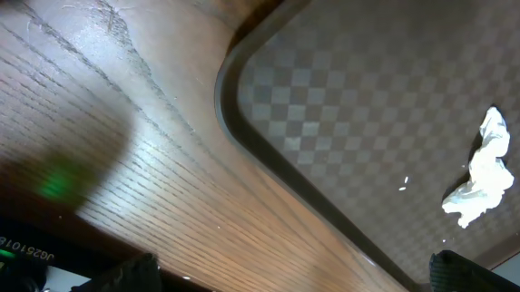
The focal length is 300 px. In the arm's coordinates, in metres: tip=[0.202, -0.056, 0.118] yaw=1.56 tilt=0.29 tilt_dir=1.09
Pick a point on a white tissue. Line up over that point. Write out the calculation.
White tissue: pixel (476, 196)
Spot straight below the gripper: (242, 111)
Offset right in the picture ≈ 0.218 m
Offset up in the picture ≈ -0.103 m
Picture right, in the arm's axes = (cos(yaw), sin(yaw)) = (cos(1.56), sin(1.56)) = (0.011, 1.000)
Picture up, in the arm's axes = (-sin(yaw), cos(yaw)) = (-1.000, 0.011)
Move = offset right · picture right + offset up · picture up = 0.218 · (0.011, 1.000) + (-0.103) · (-1.000, 0.011) = (0.105, 0.217) m
Target = tip + move = (0.202, -0.056) + (0.105, 0.217) = (0.307, 0.161) m
Distance to move = √(0.105² + 0.217²) = 0.241 m
Lined up before moving (within 0.02 m)? 0.241 ≥ 0.02, so no
